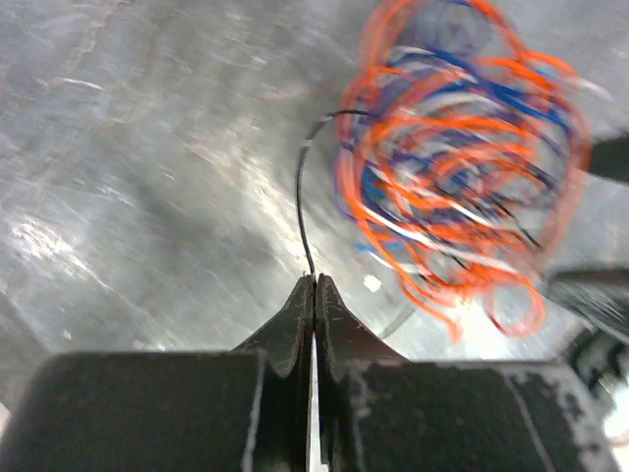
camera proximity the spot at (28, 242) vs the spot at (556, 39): the spot at (28, 242)
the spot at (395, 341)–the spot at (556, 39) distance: 192 millimeters
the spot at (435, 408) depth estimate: 31 millimeters
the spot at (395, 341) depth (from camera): 213 millimeters
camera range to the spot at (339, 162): 175 millimeters
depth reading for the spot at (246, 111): 154 millimeters
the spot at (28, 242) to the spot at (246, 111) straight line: 91 millimeters
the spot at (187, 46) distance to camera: 141 millimeters
